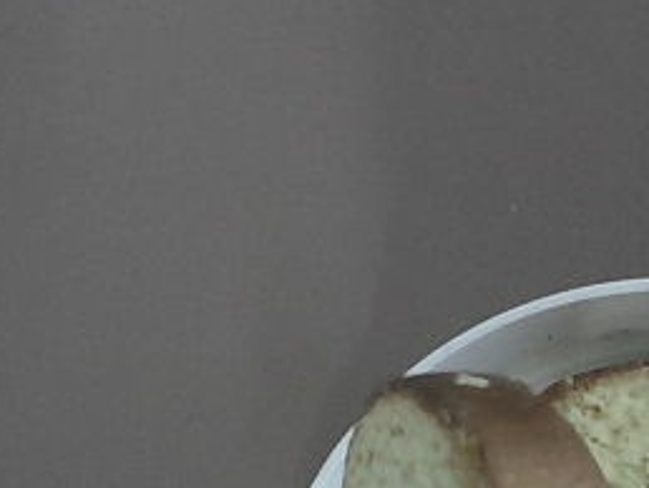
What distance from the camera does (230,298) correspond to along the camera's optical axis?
0.338 metres

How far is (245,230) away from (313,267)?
1.03 inches

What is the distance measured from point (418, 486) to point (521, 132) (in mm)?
164

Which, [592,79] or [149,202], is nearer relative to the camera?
[592,79]

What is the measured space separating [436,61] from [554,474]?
0.190 meters

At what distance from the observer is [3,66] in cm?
39.5

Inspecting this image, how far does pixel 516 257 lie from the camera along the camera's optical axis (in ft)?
0.973

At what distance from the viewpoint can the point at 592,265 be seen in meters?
0.286

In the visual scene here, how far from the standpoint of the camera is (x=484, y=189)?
0.304m

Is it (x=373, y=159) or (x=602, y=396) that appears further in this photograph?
(x=373, y=159)

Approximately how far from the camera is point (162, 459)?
0.340 meters

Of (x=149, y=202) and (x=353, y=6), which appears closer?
(x=353, y=6)

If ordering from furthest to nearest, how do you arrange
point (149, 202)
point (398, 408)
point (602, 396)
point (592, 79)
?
point (149, 202) → point (592, 79) → point (602, 396) → point (398, 408)

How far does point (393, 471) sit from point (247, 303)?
6.90 inches

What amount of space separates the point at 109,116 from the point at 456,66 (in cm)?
11.7

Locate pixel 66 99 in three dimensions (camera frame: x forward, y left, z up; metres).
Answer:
(0.380, 0.082, 0.046)

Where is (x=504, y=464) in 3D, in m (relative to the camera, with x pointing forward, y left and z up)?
(0.143, -0.022, -0.027)

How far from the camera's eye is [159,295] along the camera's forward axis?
0.350 m

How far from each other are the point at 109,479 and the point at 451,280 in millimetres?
122

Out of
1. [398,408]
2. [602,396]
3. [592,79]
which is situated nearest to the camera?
[398,408]

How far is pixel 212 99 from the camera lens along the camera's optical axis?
0.352m

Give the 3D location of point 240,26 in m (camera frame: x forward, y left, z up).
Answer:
(0.351, 0.025, 0.065)

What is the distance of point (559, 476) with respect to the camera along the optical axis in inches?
5.69
